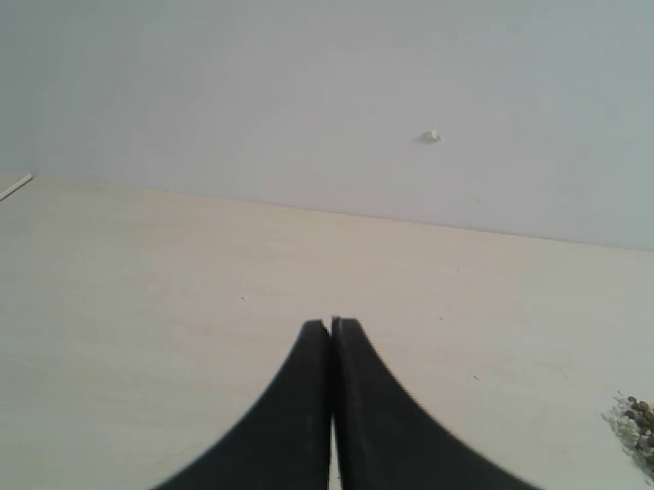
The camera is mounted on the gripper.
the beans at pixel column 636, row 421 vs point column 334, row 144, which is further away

It's point column 334, row 144.

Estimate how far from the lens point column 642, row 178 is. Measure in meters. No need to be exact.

Estimated at 0.65 m.

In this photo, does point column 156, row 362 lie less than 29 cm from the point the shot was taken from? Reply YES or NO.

NO

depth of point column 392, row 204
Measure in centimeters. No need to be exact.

69 cm or so.

